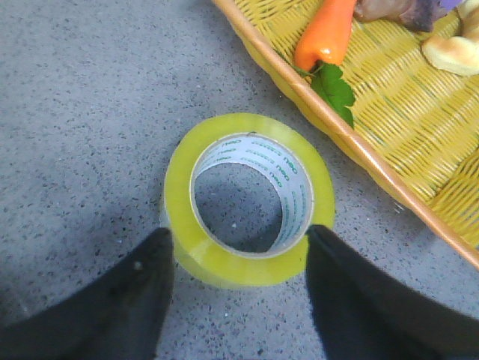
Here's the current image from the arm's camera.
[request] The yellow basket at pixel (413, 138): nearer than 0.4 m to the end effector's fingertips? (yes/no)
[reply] Yes
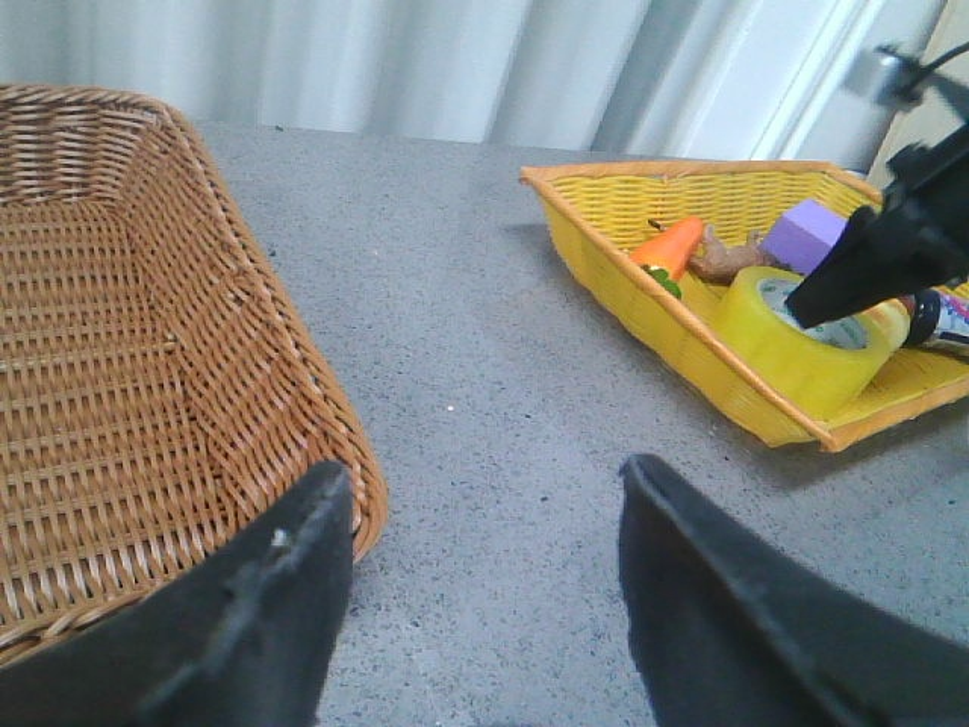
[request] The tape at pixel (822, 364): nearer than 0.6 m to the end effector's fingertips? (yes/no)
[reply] Yes
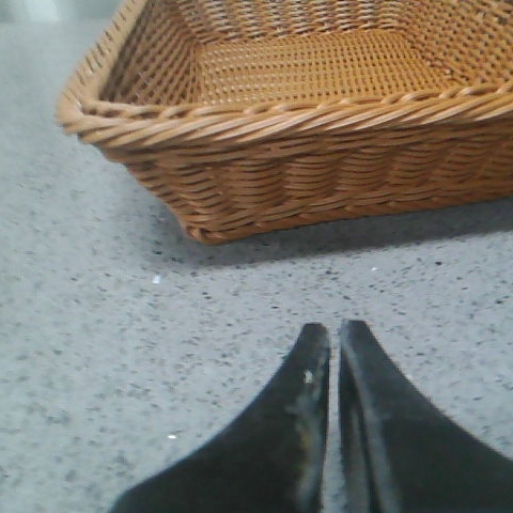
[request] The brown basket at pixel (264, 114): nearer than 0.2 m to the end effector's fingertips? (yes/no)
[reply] Yes
